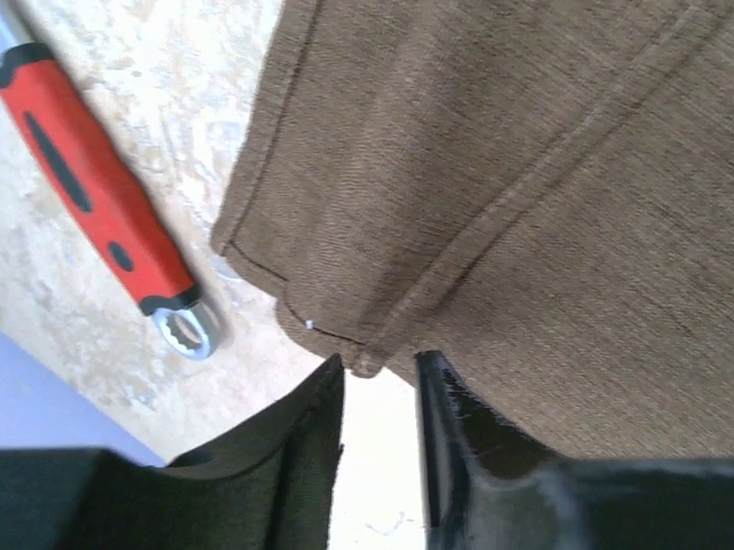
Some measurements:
[request] How far left or right should I steer the arm to line up with the red-handled wrench, in inches?
[reply] left 4
[request] Advance the TCP 5 in along its approach direction: would it remain short of the dark strip near column 32, row 52?
[reply] no
[request] Which side would I find the cloth near column 559, row 189 on relative to my fingers, left or right?
[reply] right
